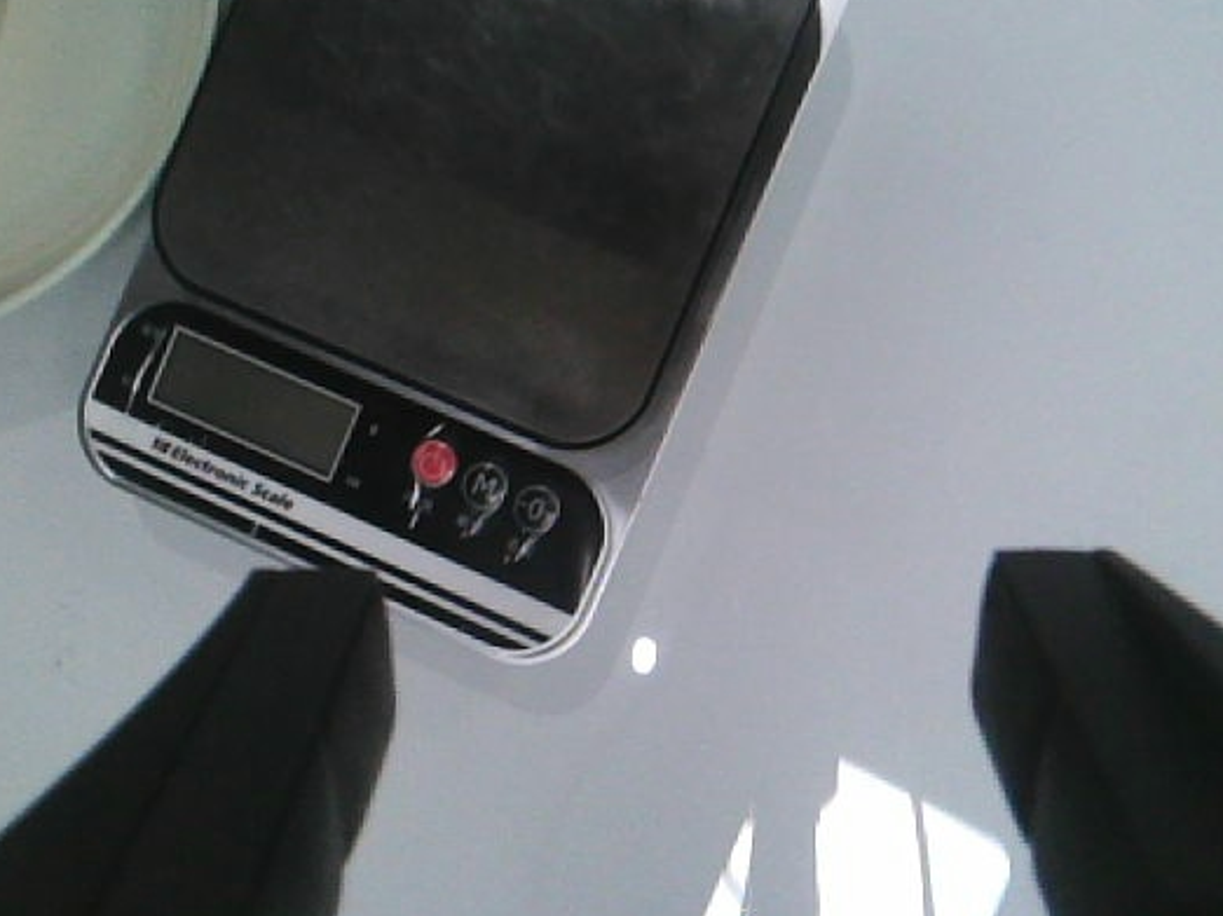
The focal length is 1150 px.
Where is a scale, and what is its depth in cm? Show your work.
Position in the image: (525, 36)
Edge pixels: (196, 92), (712, 304)
Apparent span = √((712 - 196)² + (304 - 92)²) = 558 px
True span ≈ 14.1 cm
Depth = focal length · true span / apparent span = 1150 · 14.1 / 558 = 29.1 cm
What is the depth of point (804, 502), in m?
0.313
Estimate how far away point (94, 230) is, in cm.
31.0
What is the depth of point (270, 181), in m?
0.292
